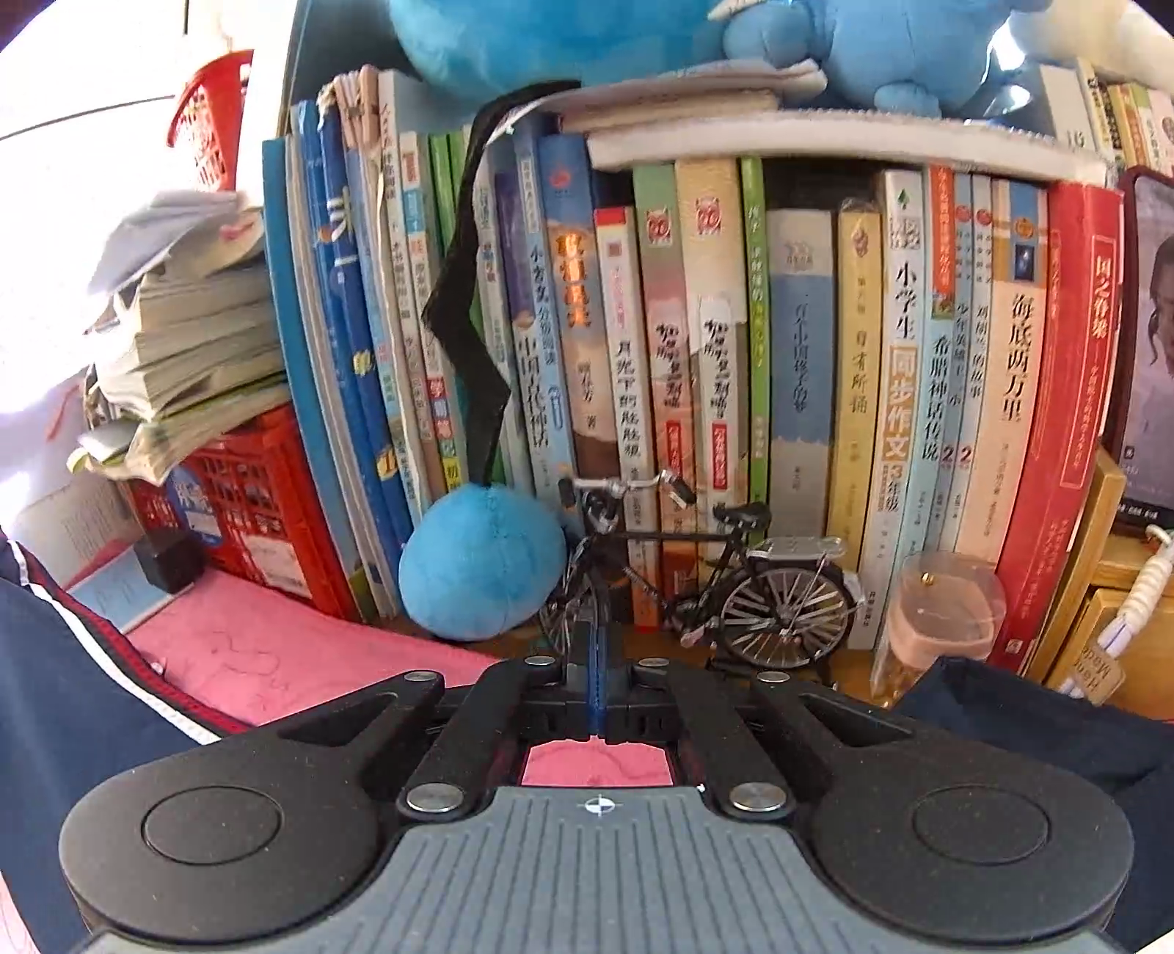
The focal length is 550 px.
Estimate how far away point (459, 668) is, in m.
0.269
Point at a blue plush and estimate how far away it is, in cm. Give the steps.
Location: (483, 558)
Endpoints: (420, 524), (542, 603)
Span in pixels = √((542 - 420)² + (603 - 524)²) = 145 px
Real span ≈ 6.4 cm
Distance = focal length × real span / span in pixels = 550 × 6.4 / 145 = 24.3 cm
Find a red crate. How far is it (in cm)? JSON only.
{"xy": [258, 494], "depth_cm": 29.4}
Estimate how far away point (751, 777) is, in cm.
6.0
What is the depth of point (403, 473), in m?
0.261
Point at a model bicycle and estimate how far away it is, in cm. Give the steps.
Location: (776, 601)
Endpoints: (568, 561), (856, 578)
Span in pixels = √((856 - 568)² + (578 - 561)²) = 289 px
Real span ≈ 13.1 cm
Distance = focal length × real span / span in pixels = 550 × 13.1 / 289 = 24.9 cm
